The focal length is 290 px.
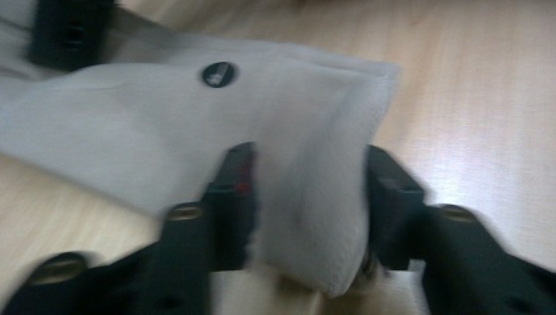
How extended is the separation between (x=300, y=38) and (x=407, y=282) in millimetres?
119

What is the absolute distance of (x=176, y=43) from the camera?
16.0cm

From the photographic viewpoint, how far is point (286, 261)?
0.286ft

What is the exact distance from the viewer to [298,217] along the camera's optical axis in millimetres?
90

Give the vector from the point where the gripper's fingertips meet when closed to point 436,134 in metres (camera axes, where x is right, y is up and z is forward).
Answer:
(0.055, 0.017, 0.003)

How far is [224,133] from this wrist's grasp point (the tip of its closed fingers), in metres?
0.036

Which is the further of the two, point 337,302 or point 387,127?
point 387,127

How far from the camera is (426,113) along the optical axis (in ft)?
0.398

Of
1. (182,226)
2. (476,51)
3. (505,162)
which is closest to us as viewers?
(182,226)

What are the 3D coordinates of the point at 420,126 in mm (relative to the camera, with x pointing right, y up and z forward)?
(60, 13, 119)

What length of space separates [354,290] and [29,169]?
145 millimetres

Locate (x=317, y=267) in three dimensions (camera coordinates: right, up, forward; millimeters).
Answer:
(12, -32, 82)

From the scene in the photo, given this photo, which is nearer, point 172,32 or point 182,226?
point 182,226

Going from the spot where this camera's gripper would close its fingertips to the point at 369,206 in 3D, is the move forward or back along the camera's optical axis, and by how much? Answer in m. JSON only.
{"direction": "back", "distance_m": 0.031}

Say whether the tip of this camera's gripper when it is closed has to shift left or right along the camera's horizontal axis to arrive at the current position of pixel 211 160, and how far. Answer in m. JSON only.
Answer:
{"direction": "left", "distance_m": 0.035}

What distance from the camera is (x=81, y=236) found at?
118mm

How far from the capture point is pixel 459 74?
0.419ft

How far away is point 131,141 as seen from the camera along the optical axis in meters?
0.120

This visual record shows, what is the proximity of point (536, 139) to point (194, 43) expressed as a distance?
16.5cm

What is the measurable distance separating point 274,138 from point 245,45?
2.69 inches

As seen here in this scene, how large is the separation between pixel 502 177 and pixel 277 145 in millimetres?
85

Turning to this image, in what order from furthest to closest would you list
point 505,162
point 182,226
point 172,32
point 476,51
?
point 172,32 > point 476,51 > point 505,162 > point 182,226

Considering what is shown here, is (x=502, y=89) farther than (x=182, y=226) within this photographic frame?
Yes

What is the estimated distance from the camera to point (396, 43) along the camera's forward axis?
0.460ft

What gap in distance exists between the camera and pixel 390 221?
2.84 inches

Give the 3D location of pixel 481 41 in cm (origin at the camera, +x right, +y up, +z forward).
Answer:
(9.7, 5.5, 13.4)

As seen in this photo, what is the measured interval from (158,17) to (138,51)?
0.105 feet
